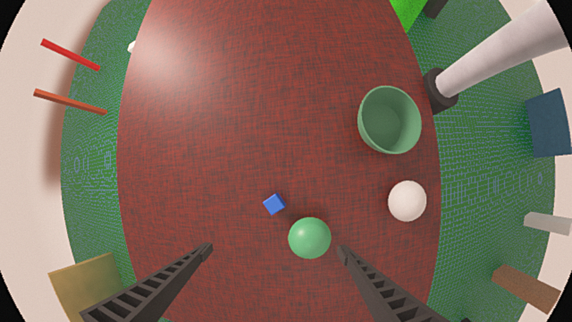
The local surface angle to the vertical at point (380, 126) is 90 degrees.
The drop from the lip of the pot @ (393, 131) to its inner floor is 5.1 cm.
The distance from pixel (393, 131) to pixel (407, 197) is 12.2 cm.
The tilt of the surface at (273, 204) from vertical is 89 degrees.
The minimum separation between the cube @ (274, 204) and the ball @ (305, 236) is 3.0 cm.
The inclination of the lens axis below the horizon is 83 degrees.
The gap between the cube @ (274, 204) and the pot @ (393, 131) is 16.3 cm.
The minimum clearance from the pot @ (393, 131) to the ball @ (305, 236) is 13.6 cm.
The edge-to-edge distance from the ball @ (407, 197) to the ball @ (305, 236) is 10.5 cm.
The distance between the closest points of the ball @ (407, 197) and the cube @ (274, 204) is 17.0 cm.
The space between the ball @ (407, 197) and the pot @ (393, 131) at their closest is 4.8 cm.
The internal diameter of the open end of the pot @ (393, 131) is 10.2 cm.
